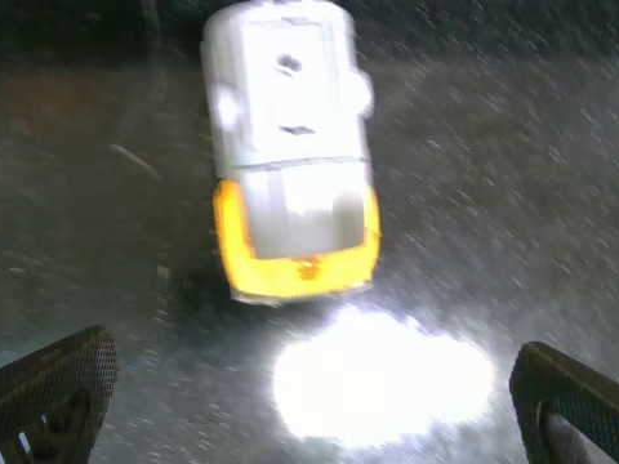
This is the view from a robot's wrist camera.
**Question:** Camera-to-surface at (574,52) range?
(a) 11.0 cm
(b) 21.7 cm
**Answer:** (b) 21.7 cm

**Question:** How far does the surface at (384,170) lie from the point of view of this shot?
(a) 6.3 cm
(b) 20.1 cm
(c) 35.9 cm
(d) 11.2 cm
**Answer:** (b) 20.1 cm

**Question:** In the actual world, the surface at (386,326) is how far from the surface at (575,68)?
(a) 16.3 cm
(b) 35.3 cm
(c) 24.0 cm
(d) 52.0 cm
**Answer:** (a) 16.3 cm

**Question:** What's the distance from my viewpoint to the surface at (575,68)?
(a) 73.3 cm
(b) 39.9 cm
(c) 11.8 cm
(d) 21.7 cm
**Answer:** (d) 21.7 cm

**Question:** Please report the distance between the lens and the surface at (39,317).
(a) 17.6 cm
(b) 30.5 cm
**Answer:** (a) 17.6 cm

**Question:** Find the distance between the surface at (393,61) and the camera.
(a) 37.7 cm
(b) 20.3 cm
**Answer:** (b) 20.3 cm

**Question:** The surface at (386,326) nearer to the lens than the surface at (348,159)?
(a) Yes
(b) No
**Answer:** (b) No

